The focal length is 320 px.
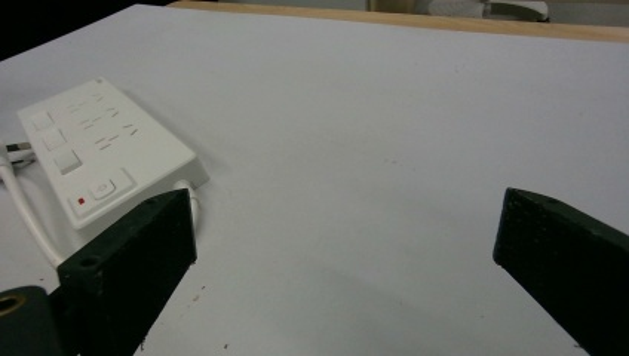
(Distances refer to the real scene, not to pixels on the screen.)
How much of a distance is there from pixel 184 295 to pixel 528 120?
0.864 feet

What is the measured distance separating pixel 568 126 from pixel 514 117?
0.115 ft

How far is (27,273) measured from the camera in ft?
0.66

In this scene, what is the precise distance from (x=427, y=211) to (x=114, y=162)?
0.709ft

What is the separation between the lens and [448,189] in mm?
203

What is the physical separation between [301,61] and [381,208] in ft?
0.75

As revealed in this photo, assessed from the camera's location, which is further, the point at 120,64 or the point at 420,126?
the point at 120,64

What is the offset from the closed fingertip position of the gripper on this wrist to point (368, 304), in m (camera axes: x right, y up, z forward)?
(0.018, -0.056, 0.047)

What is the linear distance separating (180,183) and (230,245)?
0.204ft

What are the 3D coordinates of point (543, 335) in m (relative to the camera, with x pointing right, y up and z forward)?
(0.100, -0.069, 0.139)

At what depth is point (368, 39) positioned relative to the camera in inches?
15.08

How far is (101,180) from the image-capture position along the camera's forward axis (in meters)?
0.22

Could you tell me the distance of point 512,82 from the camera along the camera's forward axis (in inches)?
11.03

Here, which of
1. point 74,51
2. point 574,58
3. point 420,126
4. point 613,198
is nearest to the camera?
point 613,198

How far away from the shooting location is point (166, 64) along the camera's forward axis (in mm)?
404

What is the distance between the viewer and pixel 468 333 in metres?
0.14

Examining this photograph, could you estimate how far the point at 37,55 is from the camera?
0.49 metres

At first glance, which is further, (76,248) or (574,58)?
(574,58)

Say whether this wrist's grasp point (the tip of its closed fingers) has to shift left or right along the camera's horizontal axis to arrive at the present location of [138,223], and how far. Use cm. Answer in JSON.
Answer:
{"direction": "left", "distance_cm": 4.9}

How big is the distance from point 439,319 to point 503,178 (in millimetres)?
106

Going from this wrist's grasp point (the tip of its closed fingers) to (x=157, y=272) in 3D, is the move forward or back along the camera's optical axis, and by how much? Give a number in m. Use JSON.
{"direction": "back", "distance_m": 0.037}

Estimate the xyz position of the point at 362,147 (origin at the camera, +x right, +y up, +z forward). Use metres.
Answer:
(0.037, 0.023, 0.243)

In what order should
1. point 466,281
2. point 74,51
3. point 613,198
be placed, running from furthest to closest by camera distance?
point 74,51, point 613,198, point 466,281

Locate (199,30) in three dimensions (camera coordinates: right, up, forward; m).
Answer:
(-0.172, 0.221, 0.482)

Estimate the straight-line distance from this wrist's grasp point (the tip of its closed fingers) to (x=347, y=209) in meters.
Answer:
0.09

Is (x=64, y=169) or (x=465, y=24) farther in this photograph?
(x=465, y=24)

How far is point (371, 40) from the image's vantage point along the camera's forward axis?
14.85 inches
